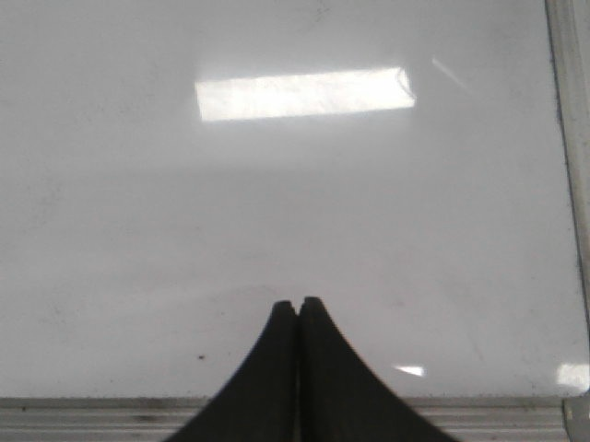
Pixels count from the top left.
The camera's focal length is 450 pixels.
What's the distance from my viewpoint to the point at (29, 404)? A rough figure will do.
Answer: About 15 centimetres.
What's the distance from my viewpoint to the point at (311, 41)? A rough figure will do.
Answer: Roughly 16 centimetres from the viewpoint.
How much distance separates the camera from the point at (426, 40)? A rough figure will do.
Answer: That's 16 centimetres.
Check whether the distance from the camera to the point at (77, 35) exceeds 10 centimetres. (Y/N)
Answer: Y.
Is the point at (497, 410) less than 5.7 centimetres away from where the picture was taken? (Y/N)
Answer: N.
